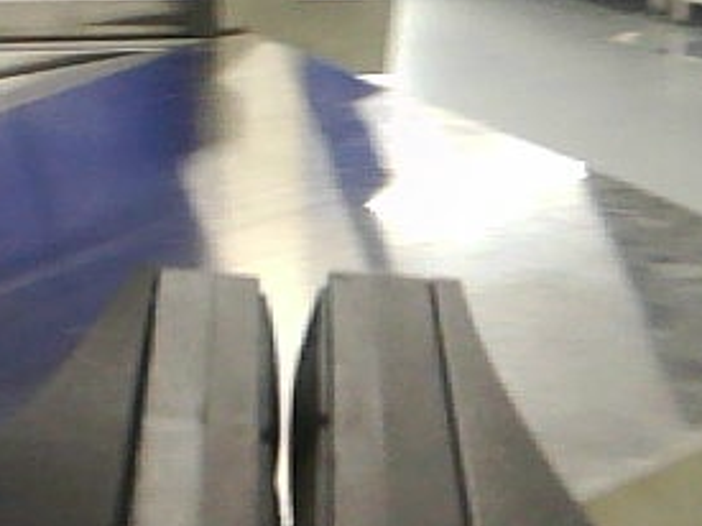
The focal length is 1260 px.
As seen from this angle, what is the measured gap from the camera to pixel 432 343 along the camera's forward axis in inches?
4.20

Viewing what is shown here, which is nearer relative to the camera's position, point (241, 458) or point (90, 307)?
point (241, 458)

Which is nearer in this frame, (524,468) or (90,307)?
(524,468)

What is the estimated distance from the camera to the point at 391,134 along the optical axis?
0.67 metres

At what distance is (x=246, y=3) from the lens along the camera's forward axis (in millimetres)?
862

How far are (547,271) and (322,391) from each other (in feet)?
1.38

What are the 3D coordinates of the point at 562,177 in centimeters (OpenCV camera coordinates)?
(10.1, -4.1, 61.4)

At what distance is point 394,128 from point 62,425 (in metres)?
0.60

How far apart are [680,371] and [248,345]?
1.169 feet

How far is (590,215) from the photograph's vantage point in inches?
22.39

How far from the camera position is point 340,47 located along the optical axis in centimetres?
94.5

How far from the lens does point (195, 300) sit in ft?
0.36

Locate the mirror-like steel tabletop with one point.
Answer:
(486, 215)

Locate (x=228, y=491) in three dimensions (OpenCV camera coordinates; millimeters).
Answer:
(-8, 15, 89)

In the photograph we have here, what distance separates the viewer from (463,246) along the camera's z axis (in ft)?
1.76

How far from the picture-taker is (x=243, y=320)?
0.353ft

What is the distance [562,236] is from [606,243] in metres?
0.02
